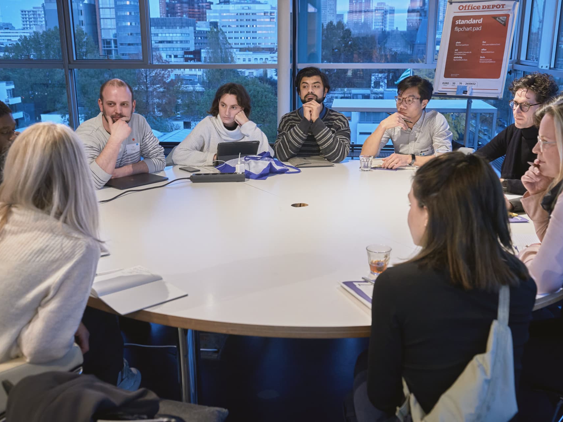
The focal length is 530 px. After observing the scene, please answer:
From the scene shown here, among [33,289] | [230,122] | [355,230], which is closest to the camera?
[33,289]

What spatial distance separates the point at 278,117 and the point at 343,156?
266 cm

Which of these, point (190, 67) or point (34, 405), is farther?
point (190, 67)

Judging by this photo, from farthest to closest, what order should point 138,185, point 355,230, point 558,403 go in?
point 138,185 > point 355,230 > point 558,403

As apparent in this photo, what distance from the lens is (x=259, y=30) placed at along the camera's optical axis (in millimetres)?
6144

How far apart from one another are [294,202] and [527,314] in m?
1.50

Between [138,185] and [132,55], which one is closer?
[138,185]

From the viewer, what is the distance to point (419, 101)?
355 centimetres

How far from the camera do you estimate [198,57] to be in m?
6.21

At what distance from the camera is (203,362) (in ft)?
8.29

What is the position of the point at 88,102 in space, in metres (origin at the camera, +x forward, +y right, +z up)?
(6.46, -2.38, 1.33)

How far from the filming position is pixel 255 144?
132 inches

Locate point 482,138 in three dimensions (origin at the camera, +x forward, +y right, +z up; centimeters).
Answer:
(636, 242, 88)

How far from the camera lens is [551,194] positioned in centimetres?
170

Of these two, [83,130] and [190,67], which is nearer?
[83,130]

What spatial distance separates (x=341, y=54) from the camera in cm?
619

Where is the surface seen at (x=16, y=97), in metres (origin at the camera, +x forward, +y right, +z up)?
(6.50, -3.29, 1.40)

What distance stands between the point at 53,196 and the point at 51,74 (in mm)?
5647

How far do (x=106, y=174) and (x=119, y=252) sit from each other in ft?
3.35

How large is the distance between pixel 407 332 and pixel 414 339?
0.02 m

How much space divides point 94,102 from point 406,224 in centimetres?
524

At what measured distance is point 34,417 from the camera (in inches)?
36.0

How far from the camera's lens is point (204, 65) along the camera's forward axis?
6.18 metres
